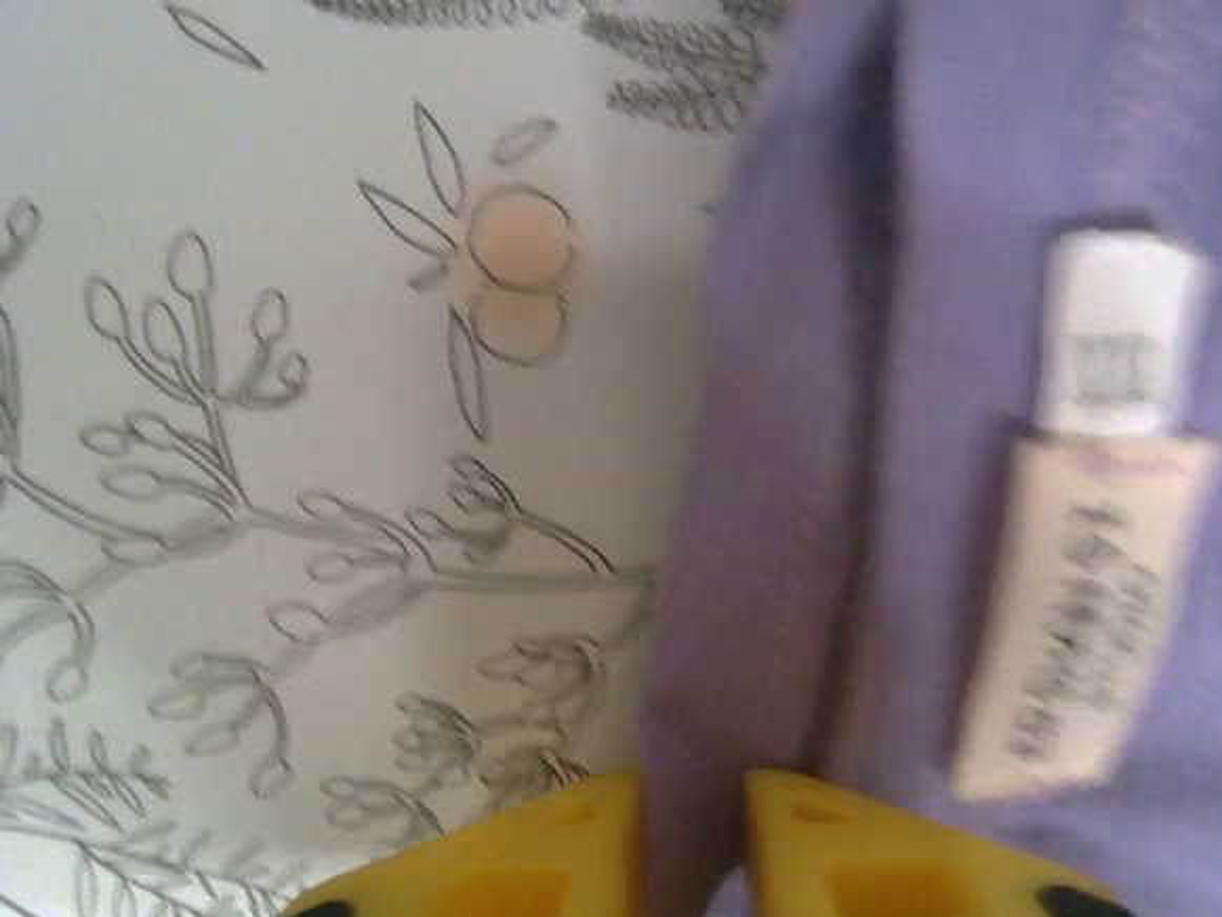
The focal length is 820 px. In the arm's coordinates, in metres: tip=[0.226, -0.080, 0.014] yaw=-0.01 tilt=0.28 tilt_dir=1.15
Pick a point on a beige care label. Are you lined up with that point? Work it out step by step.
Beige care label: pixel (1073, 634)
Spot straight below the gripper: (696, 805)
Error right in the picture ≈ 0.041 m
Error up in the picture ≈ 0.020 m
Picture right, in the arm's axes = (cos(yaw), sin(yaw)) = (cos(-0.01), sin(-0.01)) = (1.000, -0.010)
Picture up, in the arm's axes = (-sin(yaw), cos(yaw)) = (0.010, 1.000)
Move = error right · picture right + error up · picture up = 0.041 · (1.000, -0.010) + 0.020 · (0.010, 1.000) = (0.041, 0.020) m
Target = tip + move = (0.226, -0.080) + (0.041, 0.020) = (0.267, -0.060) m
Length of the move = √(0.041² + 0.020²) = 0.046 m
Lined up (within 0.02 m)? 0.046 ≥ 0.02, so no
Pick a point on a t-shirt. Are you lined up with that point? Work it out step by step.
T-shirt: pixel (947, 251)
Spot straight below the gripper: (696, 805)
Error right in the picture ≈ 0.024 m
Error up in the picture ≈ 0.060 m
Picture right, in the arm's axes = (cos(yaw), sin(yaw)) = (cos(-0.01), sin(-0.01)) = (1.000, -0.010)
Picture up, in the arm's axes = (-sin(yaw), cos(yaw)) = (0.010, 1.000)
Move = error right · picture right + error up · picture up = 0.024 · (1.000, -0.010) + 0.060 · (0.010, 1.000) = (0.025, 0.060) m
Target = tip + move = (0.226, -0.080) + (0.025, 0.060) = (0.251, -0.020) m
Length of the move = √(0.025² + 0.060²) = 0.065 m
Lined up (within 0.02 m)? 0.065 ≥ 0.02, so no
